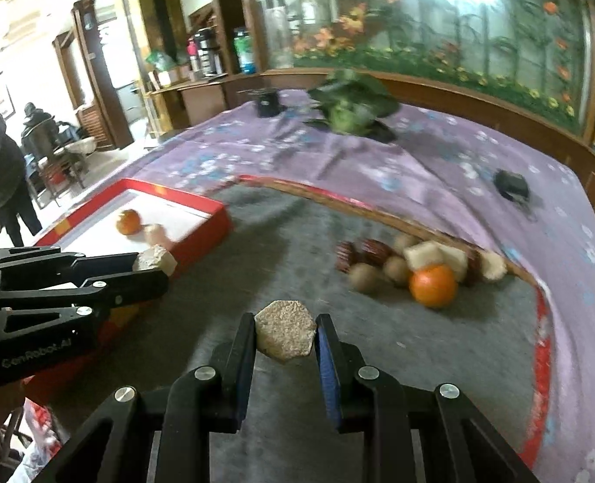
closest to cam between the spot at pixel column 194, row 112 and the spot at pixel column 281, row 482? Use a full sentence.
Of the spot at pixel column 194, row 112 and the spot at pixel column 281, row 482, nearest the camera position is the spot at pixel column 281, row 482.
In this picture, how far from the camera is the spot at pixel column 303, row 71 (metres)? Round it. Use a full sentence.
Seen from the camera, the spot at pixel column 303, row 71 lies at a depth of 1.24 meters.
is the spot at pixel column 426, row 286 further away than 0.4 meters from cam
no
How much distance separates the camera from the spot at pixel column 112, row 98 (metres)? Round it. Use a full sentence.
The spot at pixel column 112, row 98 lies at roughly 2.61 meters from the camera.
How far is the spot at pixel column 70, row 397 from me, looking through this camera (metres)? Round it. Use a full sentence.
By my estimate, the spot at pixel column 70, row 397 is 0.13 meters from the camera.
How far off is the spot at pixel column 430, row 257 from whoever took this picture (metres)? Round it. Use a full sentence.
The spot at pixel column 430, row 257 sits 0.18 meters from the camera.
